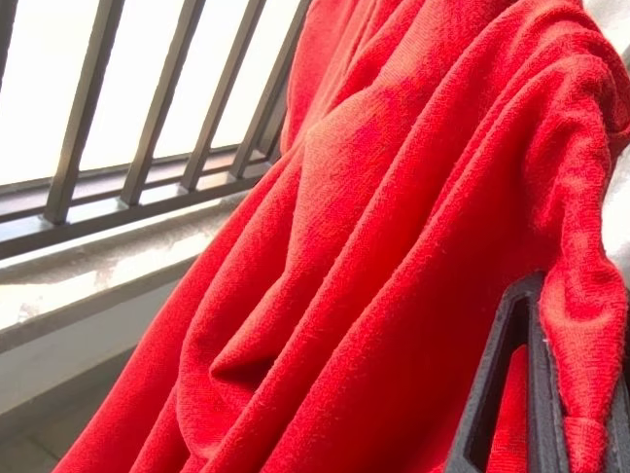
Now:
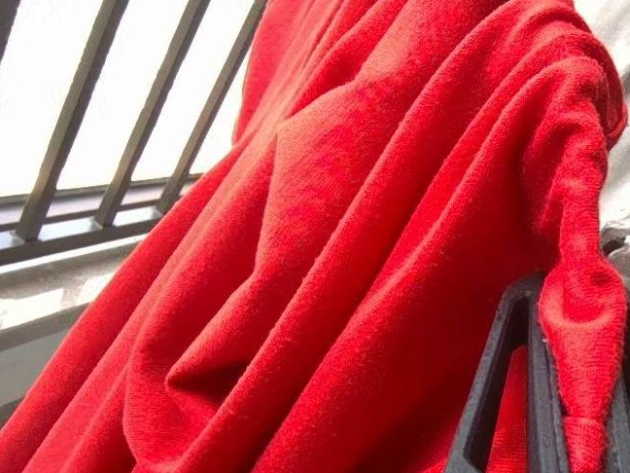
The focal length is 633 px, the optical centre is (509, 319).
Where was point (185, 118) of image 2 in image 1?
[202, 89]
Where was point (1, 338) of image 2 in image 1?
[38, 323]
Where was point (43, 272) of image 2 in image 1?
[74, 256]
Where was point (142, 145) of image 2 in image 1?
[161, 120]
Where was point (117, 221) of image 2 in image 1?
[142, 200]
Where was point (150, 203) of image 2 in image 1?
[174, 180]
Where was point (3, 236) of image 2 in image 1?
[31, 221]
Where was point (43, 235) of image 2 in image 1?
[70, 217]
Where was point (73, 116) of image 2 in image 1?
[89, 92]
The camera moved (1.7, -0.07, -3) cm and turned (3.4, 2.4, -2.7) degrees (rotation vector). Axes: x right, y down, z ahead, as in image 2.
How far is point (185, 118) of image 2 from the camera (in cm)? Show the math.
Same point in image 1: (202, 89)
Lens distortion: small
Corrected for the turn = (202, 89) rotated by (-3.4, -2.4, 2.7) degrees = (186, 112)
Parallax in y = 112 - 118 = -6 px, too small to triangulate
Estimated depth: about 107.3 cm
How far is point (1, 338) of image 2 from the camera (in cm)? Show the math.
Same point in image 1: (38, 323)
Lens distortion: too large to triangulate
Estimated depth: about 82.2 cm
